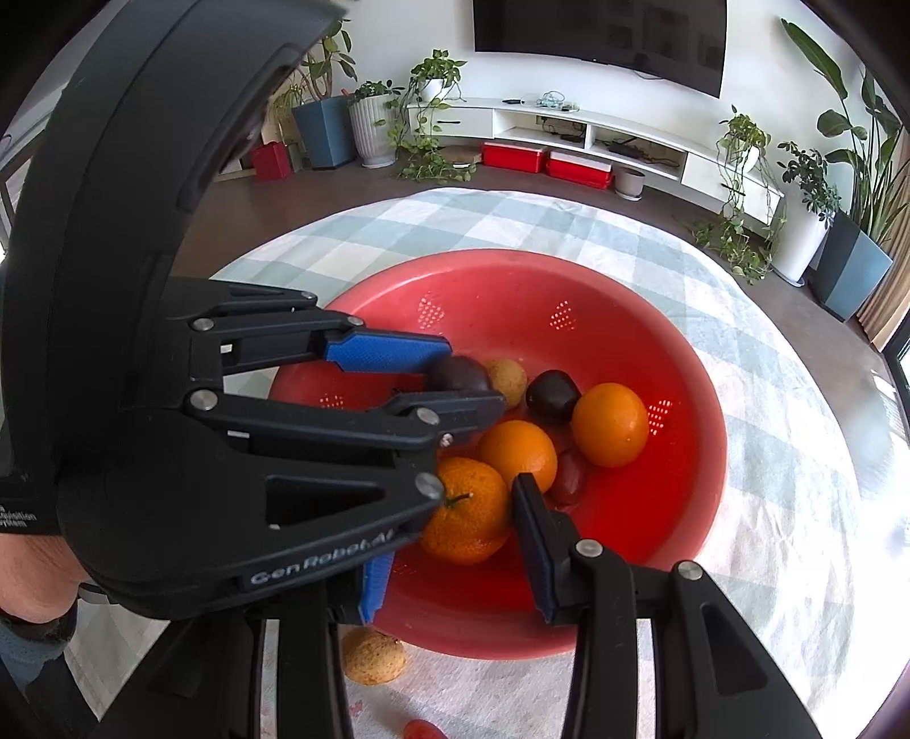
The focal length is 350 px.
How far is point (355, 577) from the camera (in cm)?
6.7
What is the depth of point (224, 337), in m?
0.093
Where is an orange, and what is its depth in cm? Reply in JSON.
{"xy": [468, 510], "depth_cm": 10.6}
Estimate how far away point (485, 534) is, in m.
0.105
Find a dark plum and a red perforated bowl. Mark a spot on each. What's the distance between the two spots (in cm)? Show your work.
Dark plum: at (458, 374), depth ≈ 14.2 cm
Red perforated bowl: at (694, 512), depth ≈ 9.8 cm
Offset across the image ≈ 9.8 cm
Depth offset = 14.2 − 9.8 = 4.4 cm
Distance = √(offset across the image² + depth offset²) = √(9.8² + 4.4²) = 10.7 cm
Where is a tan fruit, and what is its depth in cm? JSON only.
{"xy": [373, 658], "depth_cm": 10.1}
